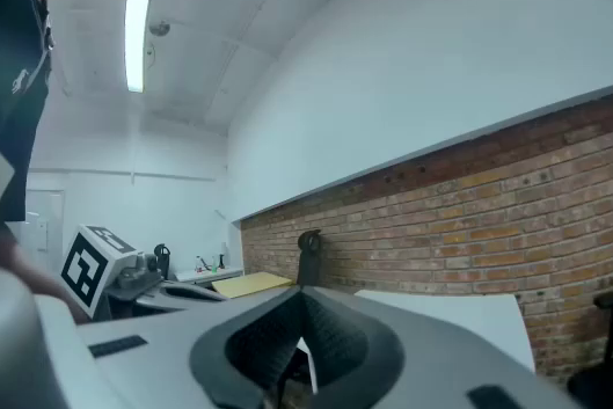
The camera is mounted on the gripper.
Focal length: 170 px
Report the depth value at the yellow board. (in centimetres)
approx. 130.1 cm

